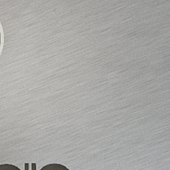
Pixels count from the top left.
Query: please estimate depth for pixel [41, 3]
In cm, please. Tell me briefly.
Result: The estimated depth of pixel [41, 3] from the camera is 43.4 centimetres.
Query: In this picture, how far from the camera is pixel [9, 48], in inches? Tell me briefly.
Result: Along the camera's viewing axis, pixel [9, 48] is 17.0 inches out.
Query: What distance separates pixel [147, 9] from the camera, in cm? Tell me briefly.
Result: Pixel [147, 9] has a depth from the camera of 44.9 centimetres.
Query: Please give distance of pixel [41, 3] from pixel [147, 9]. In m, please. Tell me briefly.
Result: In the real scene, pixel [41, 3] and pixel [147, 9] are separated by 0.129 metres, point to point.
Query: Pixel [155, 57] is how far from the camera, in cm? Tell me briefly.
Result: The range from the camera to pixel [155, 57] is 45.2 centimetres.
